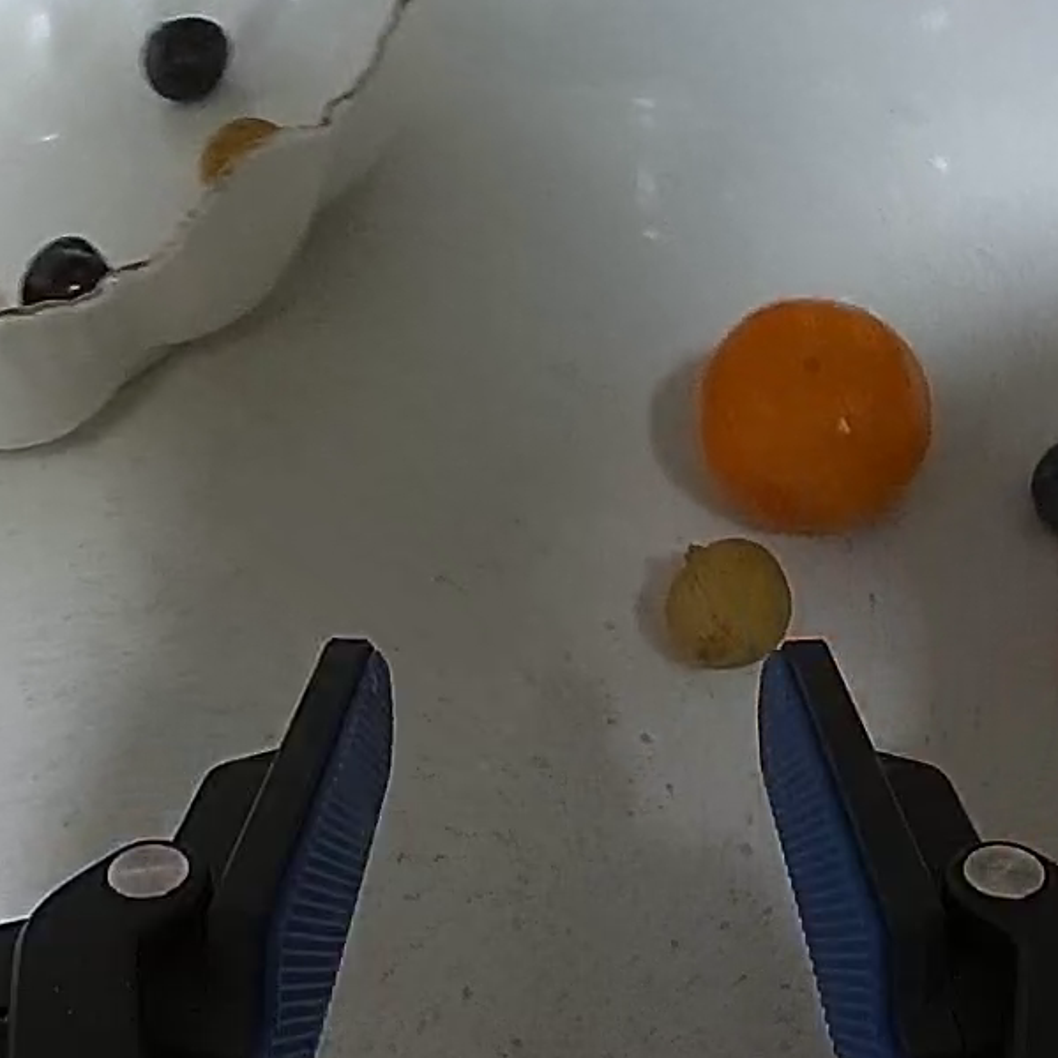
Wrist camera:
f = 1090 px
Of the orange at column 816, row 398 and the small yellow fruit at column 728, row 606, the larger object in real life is the orange.
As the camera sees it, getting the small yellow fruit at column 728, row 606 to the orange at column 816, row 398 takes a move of 2 centimeters right, 4 centimeters up and 1 centimeter forward.
